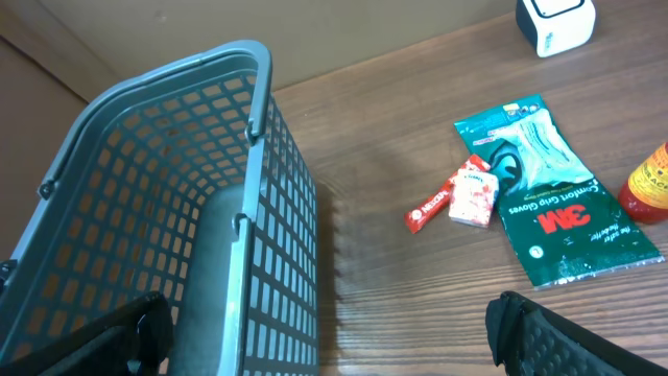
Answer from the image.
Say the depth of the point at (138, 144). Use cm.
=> 51.8 cm.
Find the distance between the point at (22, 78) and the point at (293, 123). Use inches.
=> 18.2 in.
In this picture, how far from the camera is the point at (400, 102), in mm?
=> 657 mm.
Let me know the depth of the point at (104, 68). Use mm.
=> 715 mm.
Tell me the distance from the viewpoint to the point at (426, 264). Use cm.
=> 48.5 cm.
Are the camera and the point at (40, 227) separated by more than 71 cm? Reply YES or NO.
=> NO.
